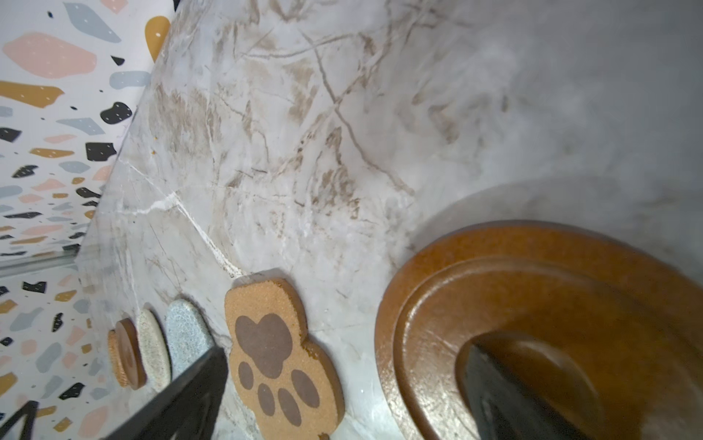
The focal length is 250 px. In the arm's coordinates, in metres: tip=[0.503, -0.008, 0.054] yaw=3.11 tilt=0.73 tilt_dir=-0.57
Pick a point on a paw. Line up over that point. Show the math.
Paw: pixel (274, 354)
Spot straight below the gripper: (375, 329)
Error right in the image ≈ -0.081 m
Error up in the image ≈ -0.046 m
Image right, in the arm's axes = (cos(yaw), sin(yaw)) = (cos(3.11), sin(3.11)) = (-1.000, 0.032)
Image up, in the arm's axes = (-sin(yaw), cos(yaw)) = (-0.032, -1.000)
Move = error right × image right + error up × image up = -0.081 × (-1.000, 0.032) + (-0.046) × (-0.032, -1.000) = (0.082, 0.043) m
Target = tip + move = (0.503, -0.008) + (0.082, 0.043) = (0.585, 0.035) m
Length of the move = √(0.082² + 0.043²) = 0.093 m
Lined up already (within 0.02 m)? 0.093 ≥ 0.02, so no
